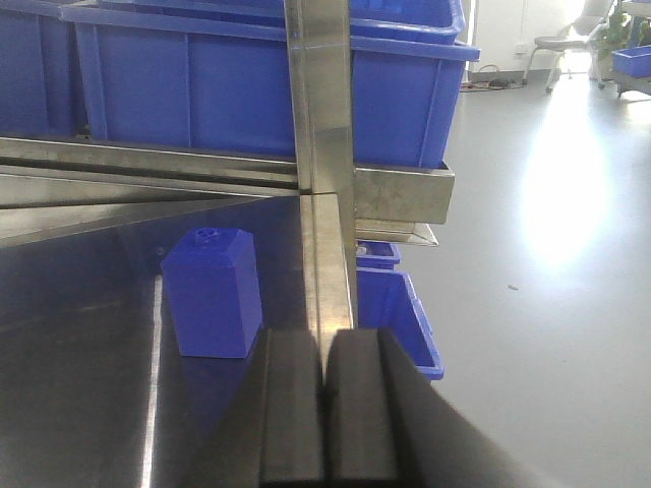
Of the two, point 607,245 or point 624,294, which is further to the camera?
point 607,245

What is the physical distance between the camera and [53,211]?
0.55m

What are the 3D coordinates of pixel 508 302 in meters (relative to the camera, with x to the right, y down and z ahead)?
(0.619, 0.254, 1.723)

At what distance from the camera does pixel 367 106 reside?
612 mm

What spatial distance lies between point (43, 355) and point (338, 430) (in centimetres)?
31.5

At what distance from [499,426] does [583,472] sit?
0.20 metres

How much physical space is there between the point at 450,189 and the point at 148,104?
384mm

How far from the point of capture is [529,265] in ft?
6.36

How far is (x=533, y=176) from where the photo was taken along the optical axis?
279.1 cm

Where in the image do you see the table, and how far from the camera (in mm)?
(81, 406), 290 mm

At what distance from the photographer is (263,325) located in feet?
1.15

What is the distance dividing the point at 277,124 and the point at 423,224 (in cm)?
23.6

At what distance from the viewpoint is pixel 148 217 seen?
21.44 inches

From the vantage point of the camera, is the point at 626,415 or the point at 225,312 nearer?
the point at 225,312

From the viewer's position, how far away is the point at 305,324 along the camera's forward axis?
352 mm

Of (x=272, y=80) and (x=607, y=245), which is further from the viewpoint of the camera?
(x=607, y=245)

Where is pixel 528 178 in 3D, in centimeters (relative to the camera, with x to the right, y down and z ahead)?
(111.1, -27.5, 277.9)

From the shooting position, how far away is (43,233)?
20.17 inches
